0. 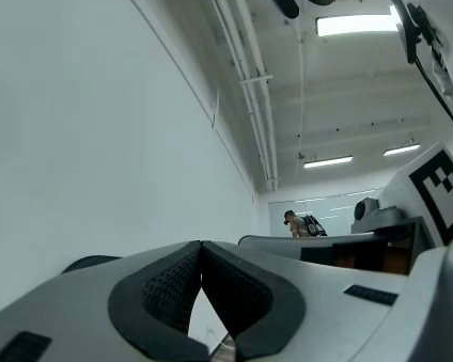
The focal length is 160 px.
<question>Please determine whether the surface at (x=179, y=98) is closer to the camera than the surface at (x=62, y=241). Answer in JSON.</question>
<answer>{"estimate": false}</answer>
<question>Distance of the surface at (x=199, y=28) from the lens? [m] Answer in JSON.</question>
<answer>{"estimate_m": 1.477}</answer>
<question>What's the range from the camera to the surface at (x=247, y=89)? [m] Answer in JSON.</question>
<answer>{"estimate_m": 1.706}</answer>
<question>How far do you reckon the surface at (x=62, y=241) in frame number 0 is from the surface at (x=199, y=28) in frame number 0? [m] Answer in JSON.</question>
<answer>{"estimate_m": 2.387}</answer>
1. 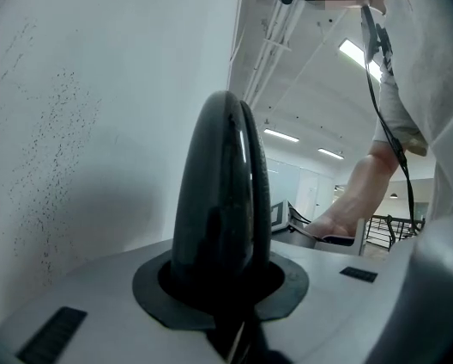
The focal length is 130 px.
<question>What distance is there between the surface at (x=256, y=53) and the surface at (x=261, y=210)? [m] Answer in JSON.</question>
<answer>{"estimate_m": 3.250}</answer>
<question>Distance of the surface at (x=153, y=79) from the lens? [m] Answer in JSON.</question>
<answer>{"estimate_m": 0.161}</answer>
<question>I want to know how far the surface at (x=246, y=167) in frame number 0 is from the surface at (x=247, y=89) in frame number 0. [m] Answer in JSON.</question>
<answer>{"estimate_m": 1.705}</answer>
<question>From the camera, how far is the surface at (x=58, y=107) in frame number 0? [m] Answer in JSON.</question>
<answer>{"estimate_m": 0.260}</answer>
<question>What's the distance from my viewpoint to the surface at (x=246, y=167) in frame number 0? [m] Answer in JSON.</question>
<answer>{"estimate_m": 3.215}</answer>
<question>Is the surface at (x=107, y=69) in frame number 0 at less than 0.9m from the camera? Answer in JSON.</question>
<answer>{"estimate": true}</answer>
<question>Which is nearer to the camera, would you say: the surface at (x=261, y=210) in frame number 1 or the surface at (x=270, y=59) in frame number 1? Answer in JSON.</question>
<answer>{"estimate": "surface at (x=261, y=210) in frame number 1"}</answer>
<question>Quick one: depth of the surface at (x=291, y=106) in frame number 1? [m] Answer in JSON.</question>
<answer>{"estimate_m": 3.346}</answer>
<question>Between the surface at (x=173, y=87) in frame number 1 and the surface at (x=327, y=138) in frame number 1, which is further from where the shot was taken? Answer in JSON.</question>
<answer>{"estimate": "surface at (x=327, y=138) in frame number 1"}</answer>
